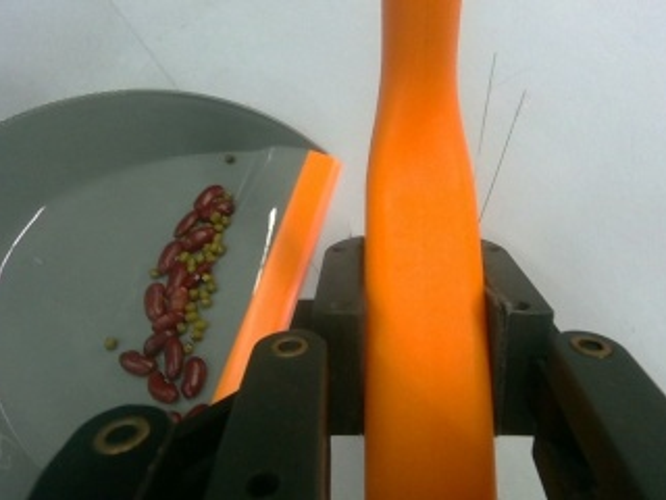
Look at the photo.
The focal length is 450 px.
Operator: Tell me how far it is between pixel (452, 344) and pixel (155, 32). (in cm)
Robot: Taking depth into account, pixel (452, 344) and pixel (155, 32) are 28.7cm apart.
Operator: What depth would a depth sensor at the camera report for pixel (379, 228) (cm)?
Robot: Relative to the camera, pixel (379, 228) sits at a depth of 9.0cm.
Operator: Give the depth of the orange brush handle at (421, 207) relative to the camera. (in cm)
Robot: In camera coordinates, the orange brush handle at (421, 207) has a depth of 9.0cm.
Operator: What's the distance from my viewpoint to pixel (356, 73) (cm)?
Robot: Relative to the camera, pixel (356, 73) sits at a depth of 25.4cm.
